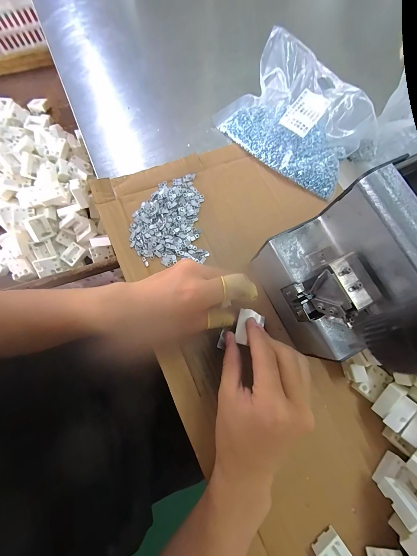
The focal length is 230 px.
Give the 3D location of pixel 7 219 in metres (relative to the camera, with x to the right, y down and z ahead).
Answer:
(-0.321, -0.093, 0.366)

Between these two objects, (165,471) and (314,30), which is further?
(314,30)

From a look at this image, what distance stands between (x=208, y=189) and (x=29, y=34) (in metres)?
0.852

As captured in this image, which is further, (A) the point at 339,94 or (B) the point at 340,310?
(A) the point at 339,94

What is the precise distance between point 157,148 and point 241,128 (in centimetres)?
12.5

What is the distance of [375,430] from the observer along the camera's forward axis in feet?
0.852

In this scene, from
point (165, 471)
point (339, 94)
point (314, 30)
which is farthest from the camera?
point (314, 30)

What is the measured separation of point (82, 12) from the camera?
38.4 cm

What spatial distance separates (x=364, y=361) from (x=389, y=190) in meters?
0.169

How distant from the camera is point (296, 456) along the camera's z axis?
25.5 cm

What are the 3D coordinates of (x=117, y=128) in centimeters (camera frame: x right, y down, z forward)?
(-13.2, -21.7, 33.4)

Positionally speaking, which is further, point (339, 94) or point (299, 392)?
point (339, 94)

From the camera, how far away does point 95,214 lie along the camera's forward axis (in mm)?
393

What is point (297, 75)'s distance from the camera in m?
0.308

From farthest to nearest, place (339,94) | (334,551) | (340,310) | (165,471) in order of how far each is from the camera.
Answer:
(165,471) → (339,94) → (334,551) → (340,310)

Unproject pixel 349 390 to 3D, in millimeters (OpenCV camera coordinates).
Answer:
(165, 131, 267)

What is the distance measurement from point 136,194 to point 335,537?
0.431 metres

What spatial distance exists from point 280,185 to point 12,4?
89.3 centimetres

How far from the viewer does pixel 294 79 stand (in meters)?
0.309

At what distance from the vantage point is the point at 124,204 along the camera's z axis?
300mm

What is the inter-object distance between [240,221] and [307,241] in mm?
110

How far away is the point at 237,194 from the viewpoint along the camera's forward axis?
1.042ft

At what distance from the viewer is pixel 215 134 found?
345 millimetres
